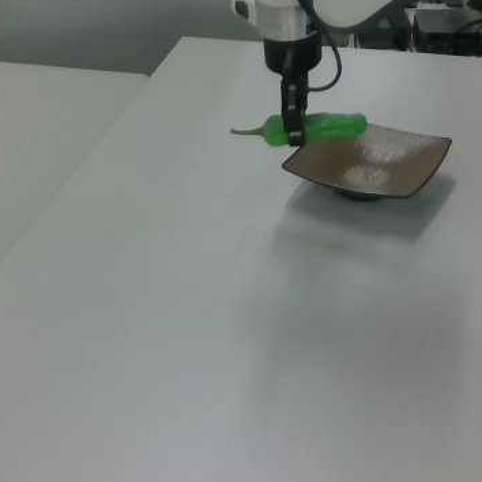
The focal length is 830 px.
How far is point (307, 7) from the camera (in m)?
0.92
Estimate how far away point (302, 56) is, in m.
1.07
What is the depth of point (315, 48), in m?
1.07
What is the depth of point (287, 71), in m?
1.09
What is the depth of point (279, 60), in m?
1.08
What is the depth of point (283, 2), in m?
1.01
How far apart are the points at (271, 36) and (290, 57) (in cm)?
4.0
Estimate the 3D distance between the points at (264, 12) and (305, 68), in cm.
9.7
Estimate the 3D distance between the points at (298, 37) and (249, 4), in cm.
8.0
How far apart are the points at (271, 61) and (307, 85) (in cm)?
6.3
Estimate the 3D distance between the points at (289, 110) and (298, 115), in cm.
1.5
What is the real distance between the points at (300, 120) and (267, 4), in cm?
16.7
